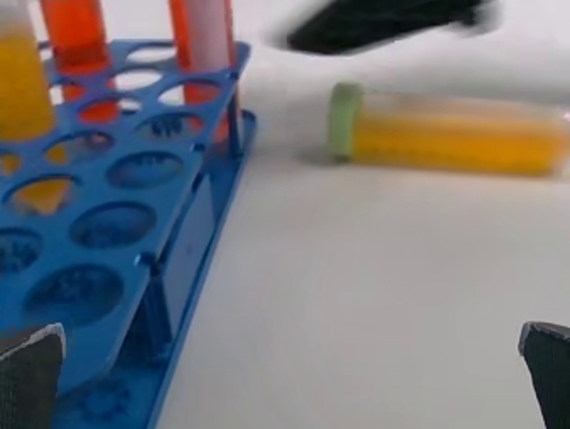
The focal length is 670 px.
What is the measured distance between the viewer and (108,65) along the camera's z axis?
33.0 centimetres

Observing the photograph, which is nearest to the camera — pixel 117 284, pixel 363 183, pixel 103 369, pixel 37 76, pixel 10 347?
pixel 10 347

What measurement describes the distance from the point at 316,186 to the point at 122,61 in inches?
4.58

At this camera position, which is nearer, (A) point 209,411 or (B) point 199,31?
(A) point 209,411

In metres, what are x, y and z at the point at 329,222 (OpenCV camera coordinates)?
(0.018, 0.004, 0.284)

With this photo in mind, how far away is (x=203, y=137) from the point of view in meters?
0.26

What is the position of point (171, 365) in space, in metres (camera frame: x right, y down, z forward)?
(-0.037, 0.049, 0.210)

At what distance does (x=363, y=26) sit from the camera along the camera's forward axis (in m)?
0.31

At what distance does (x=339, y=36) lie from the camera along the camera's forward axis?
0.32 meters

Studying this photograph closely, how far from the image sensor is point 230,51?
1.037 feet

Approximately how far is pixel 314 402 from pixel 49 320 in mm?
82

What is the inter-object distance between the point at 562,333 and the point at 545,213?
20.3 cm

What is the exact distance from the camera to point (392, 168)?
0.32m

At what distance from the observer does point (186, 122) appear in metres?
0.28

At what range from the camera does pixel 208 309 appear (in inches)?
9.43

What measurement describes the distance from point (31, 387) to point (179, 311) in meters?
0.14

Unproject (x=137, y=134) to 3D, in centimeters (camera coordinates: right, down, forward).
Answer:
(-5.9, -3.2, 26.7)

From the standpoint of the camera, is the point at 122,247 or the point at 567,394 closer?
the point at 567,394

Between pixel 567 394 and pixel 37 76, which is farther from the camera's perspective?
pixel 37 76

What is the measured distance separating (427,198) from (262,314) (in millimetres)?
103

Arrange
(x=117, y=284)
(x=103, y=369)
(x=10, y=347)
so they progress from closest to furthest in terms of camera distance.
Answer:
(x=10, y=347) → (x=103, y=369) → (x=117, y=284)

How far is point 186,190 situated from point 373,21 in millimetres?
135

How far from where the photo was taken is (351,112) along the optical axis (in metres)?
0.33
